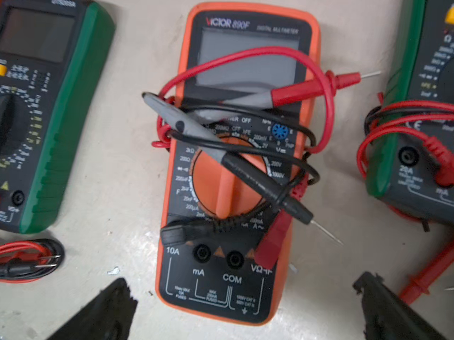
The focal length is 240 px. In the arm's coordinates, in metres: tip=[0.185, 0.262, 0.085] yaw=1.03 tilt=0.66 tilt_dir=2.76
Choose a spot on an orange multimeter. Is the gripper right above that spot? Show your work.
Orange multimeter: pixel (212, 282)
Where the gripper would land: (255, 269)
Offset right in the image ≈ -0.025 m
Offset up in the image ≈ -0.008 m
Image right, in the arm's axes = (cos(yaw), sin(yaw)) = (cos(1.03), sin(1.03)) = (0.515, 0.857)
Image up, in the arm's axes = (-sin(yaw), cos(yaw)) = (-0.857, 0.515)
Move = offset right × image right + offset up × image up = -0.025 × (0.515, 0.857) + (-0.008) × (-0.857, 0.515) = (-0.006, -0.026) m
Goal = tip + move = (0.185, 0.262) + (-0.006, -0.026) = (0.179, 0.236) m
Distance to move = √((-0.006)² + (-0.026)²) = 0.027 m
Lined up (within 0.02 m)? 0.027 ≥ 0.02, so no
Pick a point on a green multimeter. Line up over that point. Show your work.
Green multimeter: pixel (52, 34)
Where the gripper would land: (255, 269)
Offset right in the image ≈ -0.155 m
Offset up in the image ≈ 0.151 m
Image right, in the arm's axes = (cos(yaw), sin(yaw)) = (cos(1.03), sin(1.03)) = (0.515, 0.857)
Image up, in the arm's axes = (-sin(yaw), cos(yaw)) = (-0.857, 0.515)
Move = offset right × image right + offset up × image up = -0.155 × (0.515, 0.857) + 0.151 × (-0.857, 0.515) = (-0.209, -0.055) m
Goal = tip + move = (0.185, 0.262) + (-0.209, -0.055) = (-0.024, 0.207) m
Distance to move = √((-0.209)² + (-0.055)²) = 0.216 m
Lined up already (within 0.02 m)? 0.216 ≥ 0.02, so no
